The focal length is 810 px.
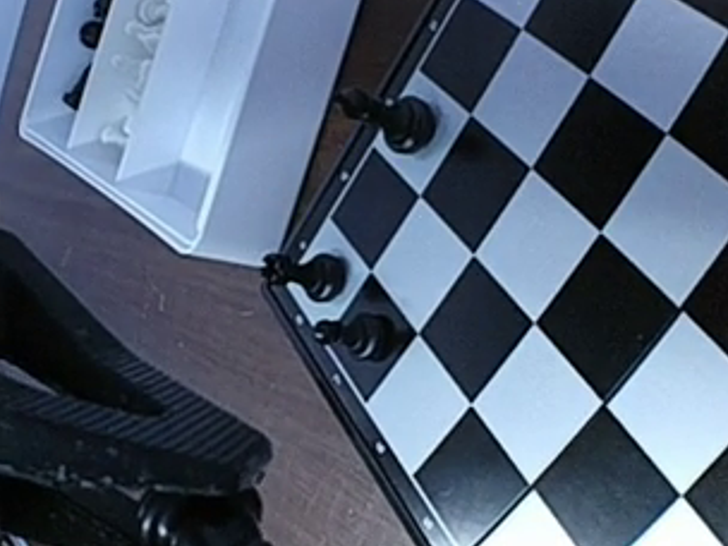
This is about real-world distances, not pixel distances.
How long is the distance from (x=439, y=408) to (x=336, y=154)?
124 mm

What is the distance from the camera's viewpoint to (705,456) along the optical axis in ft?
0.599

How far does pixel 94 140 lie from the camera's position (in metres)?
0.456

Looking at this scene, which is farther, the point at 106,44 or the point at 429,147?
the point at 106,44

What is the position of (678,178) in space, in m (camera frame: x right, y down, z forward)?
(0.081, -0.022, 0.198)

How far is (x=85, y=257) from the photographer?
1.615ft

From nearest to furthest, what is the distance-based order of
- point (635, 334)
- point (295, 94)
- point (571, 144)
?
point (635, 334) → point (571, 144) → point (295, 94)

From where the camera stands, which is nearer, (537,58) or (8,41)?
(537,58)

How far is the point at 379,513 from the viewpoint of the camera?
0.912ft

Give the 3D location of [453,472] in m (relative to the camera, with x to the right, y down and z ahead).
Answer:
(0.028, 0.059, 0.238)

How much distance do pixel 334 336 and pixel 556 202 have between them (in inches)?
3.21

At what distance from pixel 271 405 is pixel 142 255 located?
0.147 meters

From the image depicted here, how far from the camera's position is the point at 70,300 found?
0.133 meters

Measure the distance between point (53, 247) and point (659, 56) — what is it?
44.2 centimetres

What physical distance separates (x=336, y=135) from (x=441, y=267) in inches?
3.82

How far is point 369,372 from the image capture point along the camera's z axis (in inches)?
10.65

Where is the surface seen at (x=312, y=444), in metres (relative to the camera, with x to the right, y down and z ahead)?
(-0.019, 0.066, 0.310)

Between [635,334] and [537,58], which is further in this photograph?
[537,58]

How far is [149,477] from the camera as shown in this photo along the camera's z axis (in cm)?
9.6

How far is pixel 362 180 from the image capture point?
287mm

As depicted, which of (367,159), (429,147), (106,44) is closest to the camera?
(429,147)

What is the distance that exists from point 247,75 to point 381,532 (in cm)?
17.7

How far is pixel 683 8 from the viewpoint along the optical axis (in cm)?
20.0
